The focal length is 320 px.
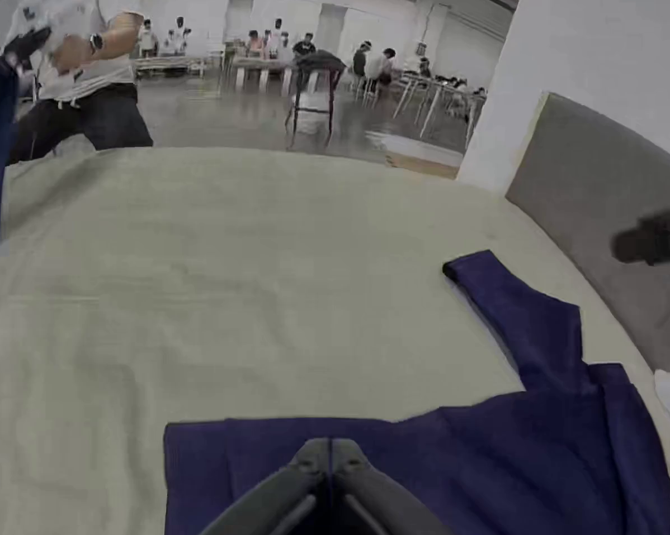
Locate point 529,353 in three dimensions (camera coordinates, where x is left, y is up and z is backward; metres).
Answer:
(-0.247, -0.101, -0.345)

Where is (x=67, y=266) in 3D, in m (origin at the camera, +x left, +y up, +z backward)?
(0.347, 0.014, -0.321)

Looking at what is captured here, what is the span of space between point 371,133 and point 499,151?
2416 millimetres

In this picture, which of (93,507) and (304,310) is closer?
(93,507)

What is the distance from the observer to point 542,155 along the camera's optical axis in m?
0.76

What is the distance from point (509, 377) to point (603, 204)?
56.6cm

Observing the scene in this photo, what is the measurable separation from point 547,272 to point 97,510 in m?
0.78

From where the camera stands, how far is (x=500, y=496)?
20.1 cm

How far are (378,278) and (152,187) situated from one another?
432 millimetres

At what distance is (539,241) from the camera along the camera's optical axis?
701 mm

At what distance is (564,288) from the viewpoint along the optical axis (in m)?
0.54

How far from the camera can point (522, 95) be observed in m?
0.97

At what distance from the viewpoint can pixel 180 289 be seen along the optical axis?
0.33 m

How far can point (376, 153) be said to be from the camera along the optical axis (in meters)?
2.73

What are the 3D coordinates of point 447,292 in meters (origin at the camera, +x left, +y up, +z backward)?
(-0.159, -0.033, -0.431)

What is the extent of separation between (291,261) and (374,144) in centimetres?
279.3

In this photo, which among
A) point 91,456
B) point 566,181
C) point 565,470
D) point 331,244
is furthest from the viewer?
point 566,181

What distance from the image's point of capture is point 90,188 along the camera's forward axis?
48.8 cm

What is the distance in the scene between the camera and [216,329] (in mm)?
301

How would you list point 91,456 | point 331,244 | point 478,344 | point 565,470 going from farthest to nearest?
point 331,244 > point 478,344 > point 565,470 > point 91,456

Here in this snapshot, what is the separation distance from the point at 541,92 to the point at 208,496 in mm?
1348

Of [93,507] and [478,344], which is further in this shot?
[478,344]

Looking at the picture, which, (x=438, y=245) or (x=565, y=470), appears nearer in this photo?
(x=565, y=470)
